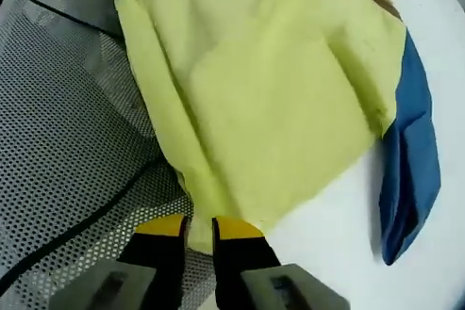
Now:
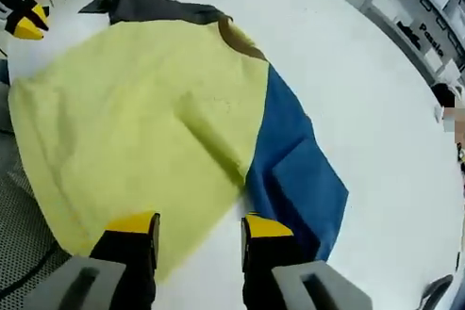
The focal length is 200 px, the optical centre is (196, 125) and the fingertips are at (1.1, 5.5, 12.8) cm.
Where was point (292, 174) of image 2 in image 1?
[415, 142]
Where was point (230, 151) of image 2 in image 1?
[377, 98]
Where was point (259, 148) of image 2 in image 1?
[396, 105]
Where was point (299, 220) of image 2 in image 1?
[412, 189]
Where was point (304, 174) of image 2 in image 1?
[422, 146]
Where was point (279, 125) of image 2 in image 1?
[411, 90]
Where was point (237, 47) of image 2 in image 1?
[377, 0]
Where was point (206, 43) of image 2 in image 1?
out of view
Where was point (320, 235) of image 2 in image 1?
[420, 211]
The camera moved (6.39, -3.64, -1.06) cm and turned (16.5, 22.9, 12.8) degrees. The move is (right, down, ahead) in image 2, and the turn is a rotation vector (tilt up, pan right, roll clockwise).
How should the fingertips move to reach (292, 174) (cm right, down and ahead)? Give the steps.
In image 1: (415, 142)
Lens distortion: too large to triangulate
Depth ≈ 18.7 cm
Right of the camera ≈ 10.0 cm
Down from the camera ≈ 5.1 cm
Offset = (right, down, depth) − fingertips = (10.0, 5.1, 18.7) − (1.1, 5.5, 12.8) = (8.9, -0.4, 5.9) cm
Between the fingers? no
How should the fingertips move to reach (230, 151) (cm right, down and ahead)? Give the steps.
In image 1: (377, 98)
Lens distortion: too large to triangulate
Depth ≈ 19.4 cm
Right of the camera = (x − centre x) × depth / focal length = (230 − 196) × 19.4 / 200 = 3.3 cm
Down from the camera = (y − centre y) × depth / focal length = (151 − 125) × 19.4 / 200 = 2.5 cm
Offset = (right, down, depth) − fingertips = (3.3, 2.5, 19.4) − (1.1, 5.5, 12.8) = (2.2, -3.0, 6.6) cm
Between the fingers? no
